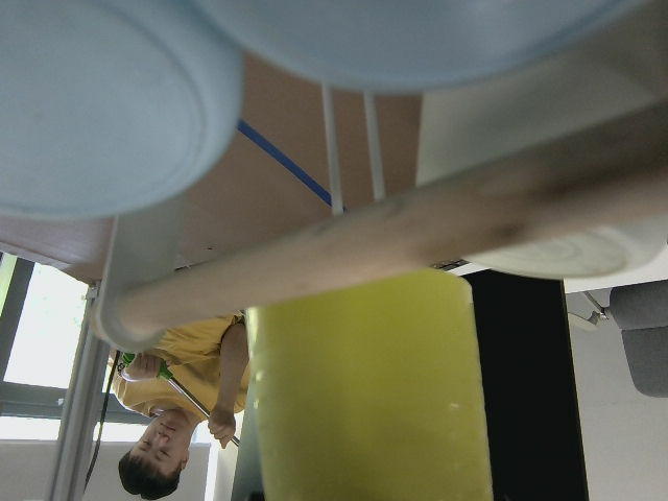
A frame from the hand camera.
Could you figure out which of the person located at (193, 350) and the IKEA cup located at (366, 397) is farther away?
person
Could you figure out which of the spot at pixel (280, 92) and the spot at pixel (98, 78) is farther away?
spot at pixel (280, 92)
Could you figure out which of the spot at pixel (490, 135) and the spot at pixel (348, 123) is farther away?
spot at pixel (348, 123)
Could you figure out which of the spot at pixel (193, 364) and the spot at pixel (312, 421) is farther away?
spot at pixel (193, 364)
What's the depth to the spot at pixel (179, 212), in cm? Leave out the unit.
15.2
Now find how far the person located at (193, 350) is from the IKEA cup located at (366, 397). Give it in cm. Leave out the unit.
156.7
